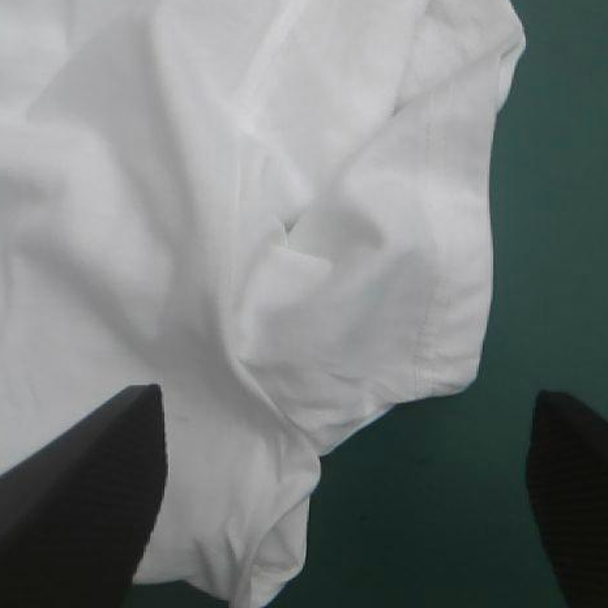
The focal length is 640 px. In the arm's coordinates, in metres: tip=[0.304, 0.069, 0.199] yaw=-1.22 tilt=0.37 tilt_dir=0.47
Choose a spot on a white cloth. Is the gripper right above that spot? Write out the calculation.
White cloth: at (206, 189)
Spot straight below the gripper: (356, 355)
Gap right in the image ≈ -0.055 m
Gap up in the image ≈ 0.059 m
Image right, in the arm's axes = (cos(yaw), sin(yaw)) = (cos(-1.22), sin(-1.22)) = (0.344, -0.939)
Image up, in the arm's axes = (-sin(yaw), cos(yaw)) = (0.939, 0.344)
Move = gap right · image right + gap up · image up = -0.055 · (0.344, -0.939) + 0.059 · (0.939, 0.344) = (0.036, 0.072) m
New position = tip + move = (0.304, 0.069) + (0.036, 0.072) = (0.340, 0.141) m
Distance to move = √(0.036² + 0.072²) = 0.080 m
Lined up (within 0.02 m)? 0.080 ≥ 0.02, so no
